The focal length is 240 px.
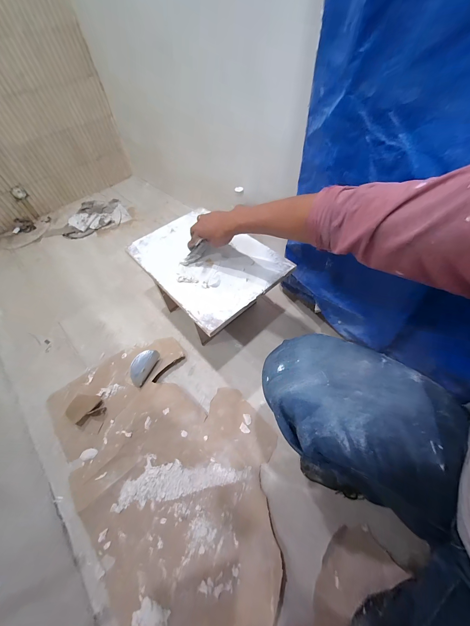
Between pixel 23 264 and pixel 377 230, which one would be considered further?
pixel 23 264

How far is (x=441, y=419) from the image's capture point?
0.988 ft

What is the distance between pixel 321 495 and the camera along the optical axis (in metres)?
0.56

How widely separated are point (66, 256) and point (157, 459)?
0.98 metres

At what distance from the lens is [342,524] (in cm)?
52.1

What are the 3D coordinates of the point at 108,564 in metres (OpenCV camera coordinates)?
(-0.263, 0.526, 0.491)

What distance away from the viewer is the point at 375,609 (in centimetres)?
42.3

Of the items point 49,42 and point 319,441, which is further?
point 49,42

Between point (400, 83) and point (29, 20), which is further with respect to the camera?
point (29, 20)

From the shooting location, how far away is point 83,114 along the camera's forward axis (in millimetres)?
1206

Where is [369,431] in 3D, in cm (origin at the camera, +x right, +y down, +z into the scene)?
(15.4, 13.6, 27.0)

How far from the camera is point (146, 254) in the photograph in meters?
0.66

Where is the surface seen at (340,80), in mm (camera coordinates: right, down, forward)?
(164, -362, 366)

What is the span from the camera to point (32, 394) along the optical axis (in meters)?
0.69

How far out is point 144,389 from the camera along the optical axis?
672mm

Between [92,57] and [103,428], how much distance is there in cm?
160.2

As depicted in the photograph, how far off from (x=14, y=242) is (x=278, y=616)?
1.65 m

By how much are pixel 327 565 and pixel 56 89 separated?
195.2 cm

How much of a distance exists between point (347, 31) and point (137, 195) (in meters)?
1.32

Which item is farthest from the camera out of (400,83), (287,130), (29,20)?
(29,20)

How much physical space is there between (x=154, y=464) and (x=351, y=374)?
55.9cm

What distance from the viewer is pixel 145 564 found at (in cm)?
49.0

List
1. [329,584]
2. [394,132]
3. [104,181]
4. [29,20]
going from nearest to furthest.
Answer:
[394,132] < [329,584] < [29,20] < [104,181]
